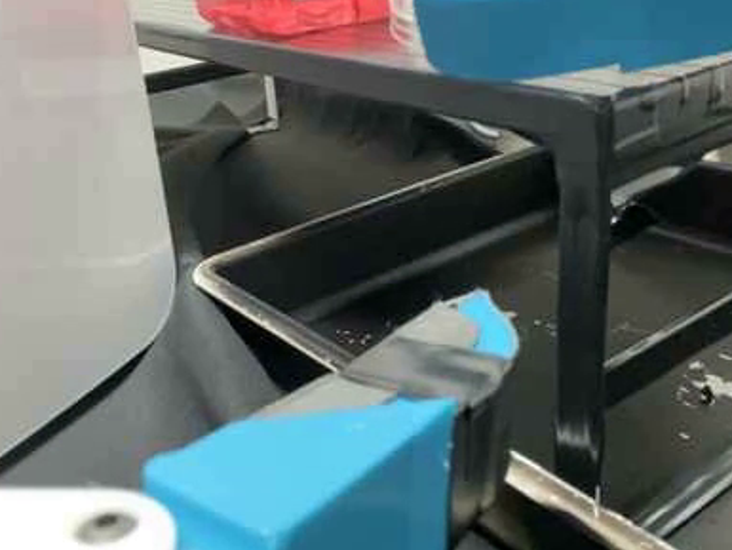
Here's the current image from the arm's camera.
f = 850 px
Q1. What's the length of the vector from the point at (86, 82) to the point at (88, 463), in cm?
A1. Around 15.5 cm

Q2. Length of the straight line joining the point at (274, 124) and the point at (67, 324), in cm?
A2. Around 48.9 cm

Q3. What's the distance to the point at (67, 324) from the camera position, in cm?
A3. Around 36.5 cm

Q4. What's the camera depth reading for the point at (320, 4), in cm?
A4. Around 33.8 cm

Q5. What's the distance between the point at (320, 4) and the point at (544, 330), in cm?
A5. Around 19.6 cm

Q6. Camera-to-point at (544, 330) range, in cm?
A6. Around 42.7 cm

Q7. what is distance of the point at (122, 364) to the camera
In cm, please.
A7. Around 39.7 cm

